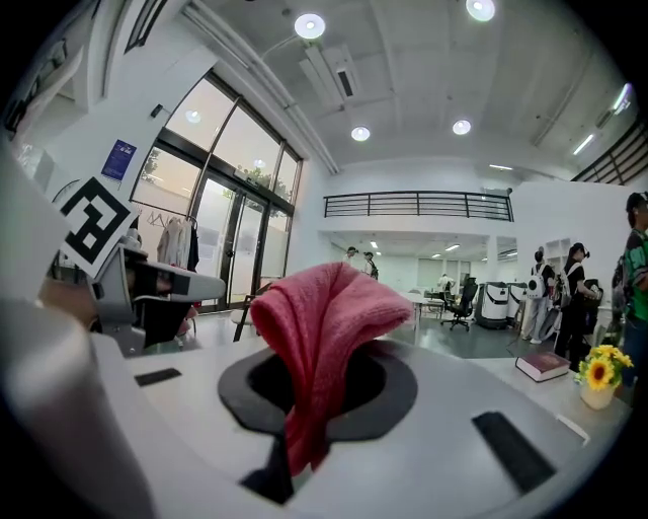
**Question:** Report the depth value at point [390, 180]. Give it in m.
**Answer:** 4.28 m

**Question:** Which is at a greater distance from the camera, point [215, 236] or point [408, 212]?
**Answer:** point [408, 212]

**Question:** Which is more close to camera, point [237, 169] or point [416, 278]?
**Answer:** point [237, 169]

